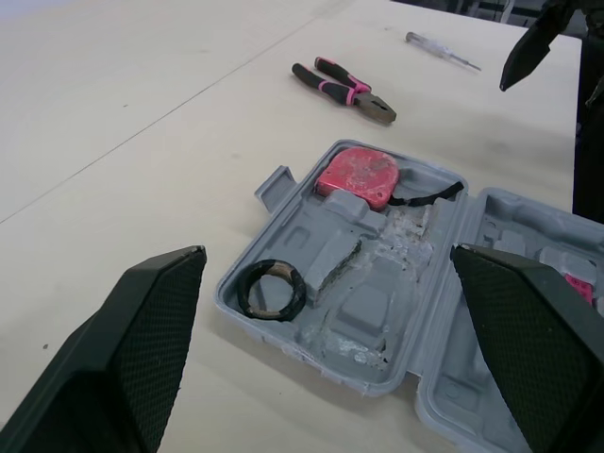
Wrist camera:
The real-world distance between the point at (378, 321) and the point at (521, 315) is approximately 15.9cm.
The point at (539, 25) appears at a camera distance of 30.5cm.
The point at (575, 219) and the point at (153, 408) sit about 31.3cm from each other.
Of the point at (343, 239) and the point at (378, 321), the camera is farther from the point at (343, 239).
Looking at the point at (254, 344) and the point at (521, 315), the one further back is the point at (254, 344).
The camera sees the point at (575, 219) at a depth of 27.4cm.
The camera sees the point at (153, 408) at a depth of 7.0cm.
